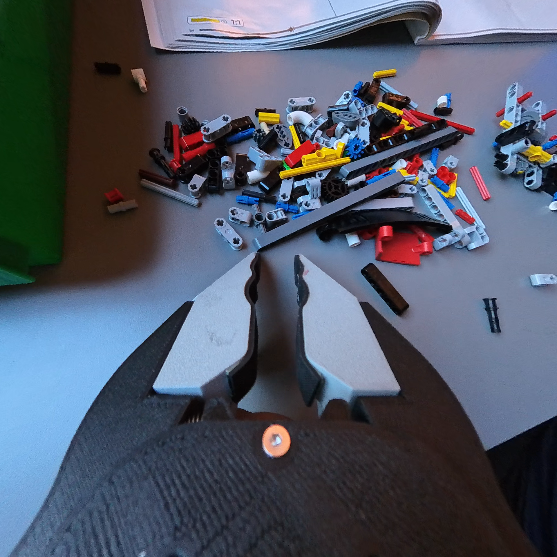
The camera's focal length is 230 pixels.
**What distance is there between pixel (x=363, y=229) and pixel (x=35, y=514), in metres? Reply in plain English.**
Somewhere around 0.232 metres.

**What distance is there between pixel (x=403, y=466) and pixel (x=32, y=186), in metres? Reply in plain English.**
Somewhere around 0.185 metres.

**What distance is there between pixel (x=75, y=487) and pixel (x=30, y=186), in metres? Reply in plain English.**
Somewhere around 0.139 metres.

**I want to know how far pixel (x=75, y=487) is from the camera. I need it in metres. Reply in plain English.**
It's roughly 0.046 metres from the lens.

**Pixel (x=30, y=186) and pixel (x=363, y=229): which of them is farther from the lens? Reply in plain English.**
Pixel (x=363, y=229) is the more distant one.

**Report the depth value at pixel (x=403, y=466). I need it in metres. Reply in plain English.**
Estimated at 0.046 metres.

